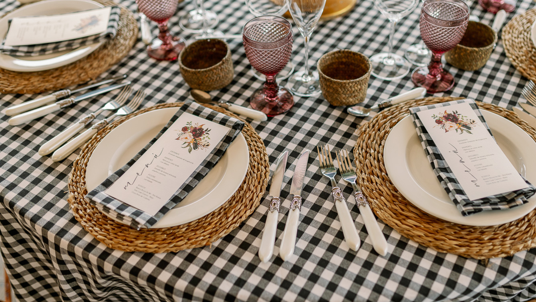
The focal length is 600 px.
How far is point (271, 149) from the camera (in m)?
0.99
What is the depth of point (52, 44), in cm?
111.4
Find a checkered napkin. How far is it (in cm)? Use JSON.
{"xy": [185, 188], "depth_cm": 88.2}
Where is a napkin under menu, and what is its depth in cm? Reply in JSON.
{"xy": [166, 167], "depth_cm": 91.1}
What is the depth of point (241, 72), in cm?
113.7
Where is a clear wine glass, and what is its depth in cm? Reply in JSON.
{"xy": [305, 14], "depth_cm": 101.8}
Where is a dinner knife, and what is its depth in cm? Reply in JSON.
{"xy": [60, 105], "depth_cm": 104.7}
